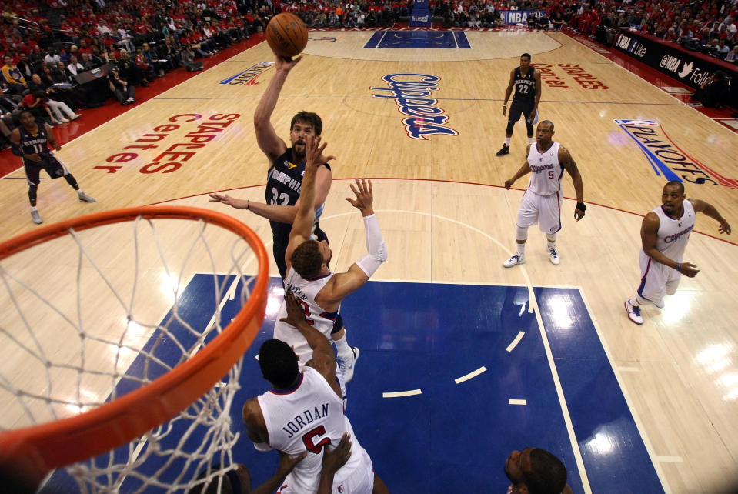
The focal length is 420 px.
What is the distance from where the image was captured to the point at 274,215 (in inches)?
130

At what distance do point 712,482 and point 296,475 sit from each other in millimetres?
2989

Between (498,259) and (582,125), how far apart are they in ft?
19.9

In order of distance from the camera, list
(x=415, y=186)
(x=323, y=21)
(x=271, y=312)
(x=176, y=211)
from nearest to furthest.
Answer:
(x=176, y=211) → (x=271, y=312) → (x=415, y=186) → (x=323, y=21)

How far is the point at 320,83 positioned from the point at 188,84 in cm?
448

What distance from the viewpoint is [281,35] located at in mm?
3824

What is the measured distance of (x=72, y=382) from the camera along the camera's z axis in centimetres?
395

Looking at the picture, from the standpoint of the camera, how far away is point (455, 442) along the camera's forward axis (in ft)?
11.2

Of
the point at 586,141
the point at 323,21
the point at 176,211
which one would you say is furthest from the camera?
the point at 323,21

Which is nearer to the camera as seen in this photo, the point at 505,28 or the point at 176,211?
the point at 176,211

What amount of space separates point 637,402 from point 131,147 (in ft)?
32.9

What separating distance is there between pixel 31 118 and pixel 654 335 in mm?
8496

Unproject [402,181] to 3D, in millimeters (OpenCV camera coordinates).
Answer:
(595, -1157, 7398)

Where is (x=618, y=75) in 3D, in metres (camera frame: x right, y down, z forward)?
(7.97, -5.47, 13.45)

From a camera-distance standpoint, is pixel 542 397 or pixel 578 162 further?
pixel 578 162

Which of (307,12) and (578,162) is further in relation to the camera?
(307,12)

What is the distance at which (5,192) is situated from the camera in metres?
7.59

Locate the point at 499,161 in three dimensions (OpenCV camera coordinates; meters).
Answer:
(2.50, -1.64, 8.10)

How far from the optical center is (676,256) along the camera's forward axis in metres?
4.04

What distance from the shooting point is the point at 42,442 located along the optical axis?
1.15 metres

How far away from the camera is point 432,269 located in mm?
5328

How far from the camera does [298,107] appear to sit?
11.0 m

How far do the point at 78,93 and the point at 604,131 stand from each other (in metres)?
13.6
